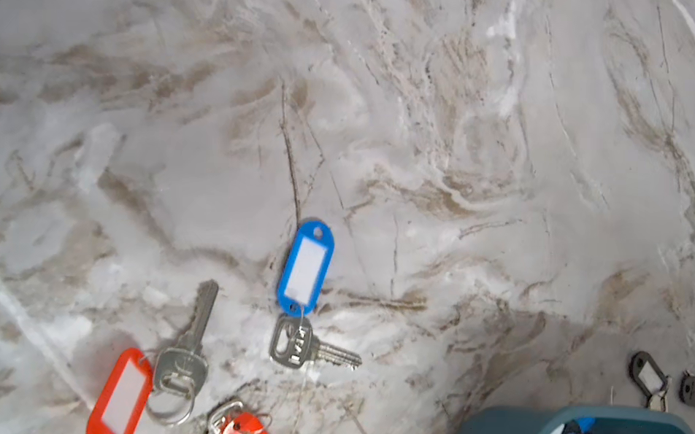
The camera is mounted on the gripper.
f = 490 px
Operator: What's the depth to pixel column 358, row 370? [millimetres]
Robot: Around 256 mm
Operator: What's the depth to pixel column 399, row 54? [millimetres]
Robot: Around 293 mm
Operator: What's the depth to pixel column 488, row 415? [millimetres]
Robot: Around 262 mm
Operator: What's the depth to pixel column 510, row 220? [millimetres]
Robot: Around 322 mm
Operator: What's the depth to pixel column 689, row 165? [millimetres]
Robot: Around 424 mm
